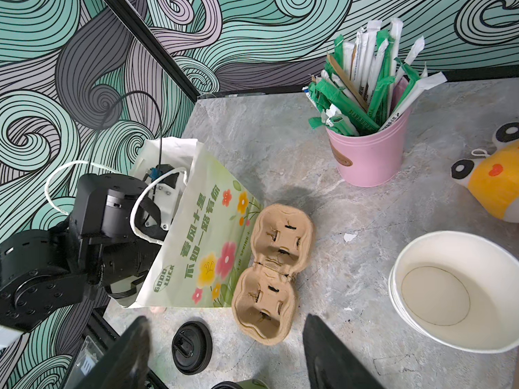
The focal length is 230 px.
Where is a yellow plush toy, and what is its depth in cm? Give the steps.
Location: (491, 180)
Edges: (498, 130), (498, 218)
Span in pixels = 218 - 130 = 88 px
Physical span: about 11.7 cm
Distance = focal length * physical span / span in pixels = 230 * 11.7 / 88 = 30.6 cm
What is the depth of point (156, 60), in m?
0.717
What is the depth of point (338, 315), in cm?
38.3
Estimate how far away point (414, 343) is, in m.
0.326
